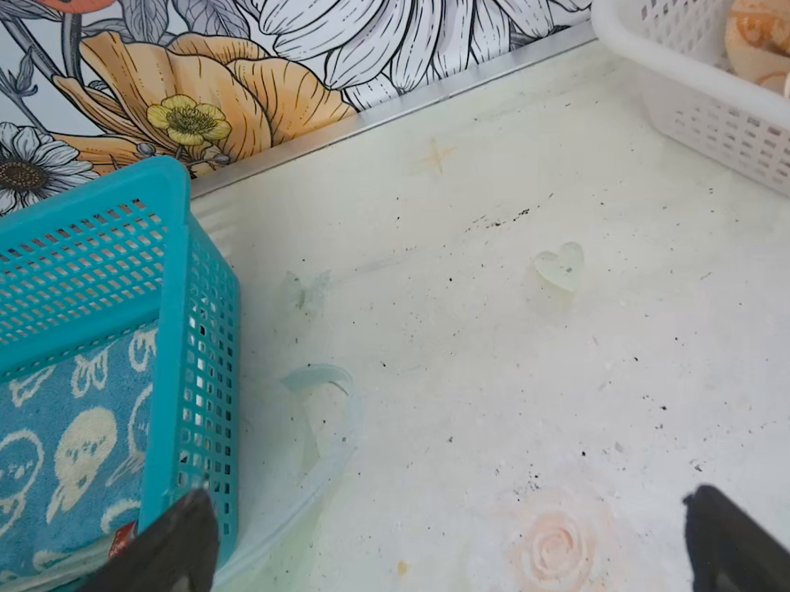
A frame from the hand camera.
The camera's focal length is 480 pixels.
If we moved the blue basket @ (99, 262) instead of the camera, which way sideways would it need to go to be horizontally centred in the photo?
right
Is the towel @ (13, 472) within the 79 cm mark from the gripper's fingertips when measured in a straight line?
yep
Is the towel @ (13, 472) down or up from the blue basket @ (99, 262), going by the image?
down
